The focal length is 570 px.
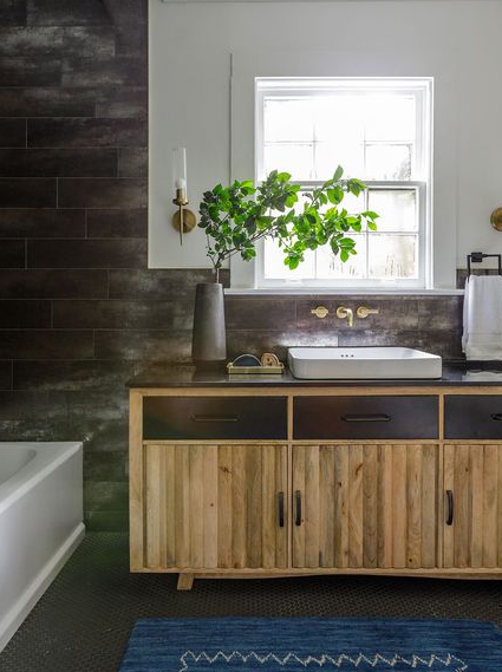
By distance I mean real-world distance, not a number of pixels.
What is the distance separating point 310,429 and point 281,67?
1.85 meters

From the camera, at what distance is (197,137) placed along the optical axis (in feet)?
9.60

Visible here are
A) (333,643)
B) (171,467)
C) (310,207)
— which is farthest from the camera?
(310,207)

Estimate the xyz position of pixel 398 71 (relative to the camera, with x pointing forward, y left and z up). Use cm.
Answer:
(289, -75, 134)

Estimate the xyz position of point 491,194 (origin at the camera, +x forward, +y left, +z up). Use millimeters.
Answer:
(2894, -1231, 723)

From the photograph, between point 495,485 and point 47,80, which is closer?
point 495,485

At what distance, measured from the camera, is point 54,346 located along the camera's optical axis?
2.96 meters

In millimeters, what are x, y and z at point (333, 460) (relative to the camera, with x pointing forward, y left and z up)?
(2278, -334, -502)

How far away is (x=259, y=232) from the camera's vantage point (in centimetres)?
276

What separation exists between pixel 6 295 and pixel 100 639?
5.78 feet

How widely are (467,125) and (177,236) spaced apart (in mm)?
1580

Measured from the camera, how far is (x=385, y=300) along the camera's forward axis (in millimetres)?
2906

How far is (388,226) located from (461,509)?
150 centimetres

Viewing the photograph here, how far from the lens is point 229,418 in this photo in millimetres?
2290

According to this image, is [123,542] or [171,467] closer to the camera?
[171,467]

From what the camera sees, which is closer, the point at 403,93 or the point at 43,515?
the point at 43,515

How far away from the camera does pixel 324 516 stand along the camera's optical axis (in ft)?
7.47

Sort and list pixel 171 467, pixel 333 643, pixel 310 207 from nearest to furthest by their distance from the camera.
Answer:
pixel 333 643 → pixel 171 467 → pixel 310 207

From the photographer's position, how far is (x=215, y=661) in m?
1.85

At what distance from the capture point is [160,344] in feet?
9.64

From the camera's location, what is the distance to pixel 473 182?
2.90 m

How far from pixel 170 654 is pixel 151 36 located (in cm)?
281

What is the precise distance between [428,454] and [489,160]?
5.22 ft
